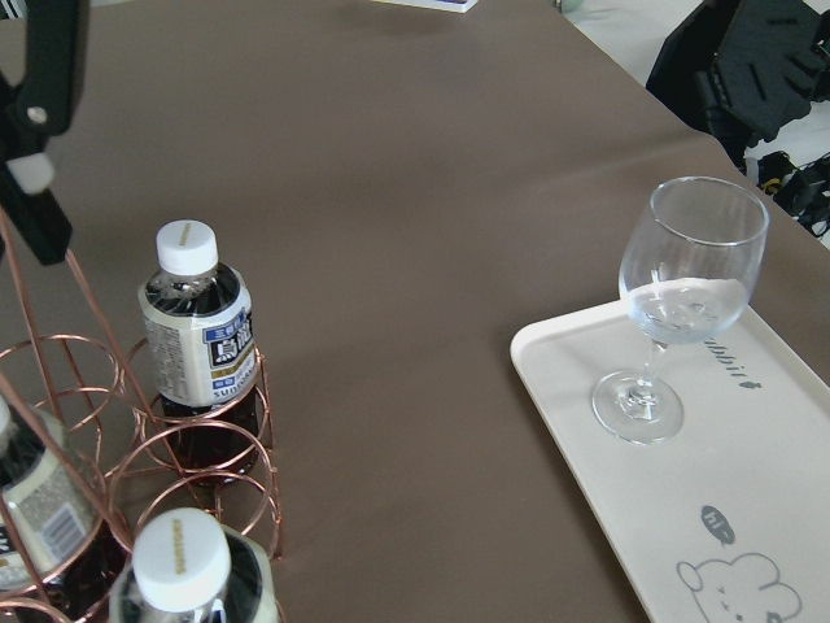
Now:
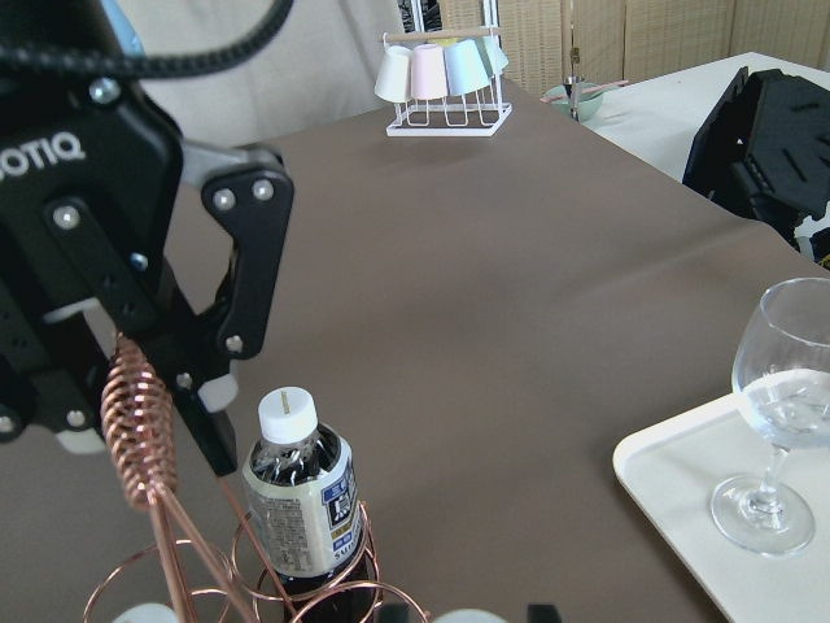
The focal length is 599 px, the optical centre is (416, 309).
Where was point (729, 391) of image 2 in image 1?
hidden
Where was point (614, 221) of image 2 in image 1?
[568, 117]
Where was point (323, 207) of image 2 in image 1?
[274, 66]
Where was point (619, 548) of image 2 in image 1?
[500, 423]
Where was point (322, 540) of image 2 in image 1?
[200, 376]
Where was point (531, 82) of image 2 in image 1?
out of view
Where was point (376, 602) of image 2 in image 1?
[261, 449]
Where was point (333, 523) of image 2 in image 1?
[215, 364]
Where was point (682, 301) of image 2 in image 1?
[615, 205]
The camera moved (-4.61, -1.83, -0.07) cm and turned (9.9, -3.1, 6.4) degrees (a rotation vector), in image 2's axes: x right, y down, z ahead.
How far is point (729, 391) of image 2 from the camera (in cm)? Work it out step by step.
In image 1: hidden, so can't triangulate
Depth by eye: about 55.1 cm
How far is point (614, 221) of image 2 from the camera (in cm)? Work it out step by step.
In image 1: (568, 117)
Lens distortion: small
Corrected for the turn = (568, 117) rotated by (-9.9, 3.1, -6.4) degrees = (580, 207)
Disparity in x = 580 - 614 = -34 px
Pixels from centre = 580 - 416 = 164 px
Depth = (focal length * move right - pixels from centre * move ahead) / disparity = (599 * (-4.61) - 164 * (-0.07)) / (-34) = (-2761.39 - (-11.48)) / (-34) = -2749.91 / (-34) = 80.9 cm
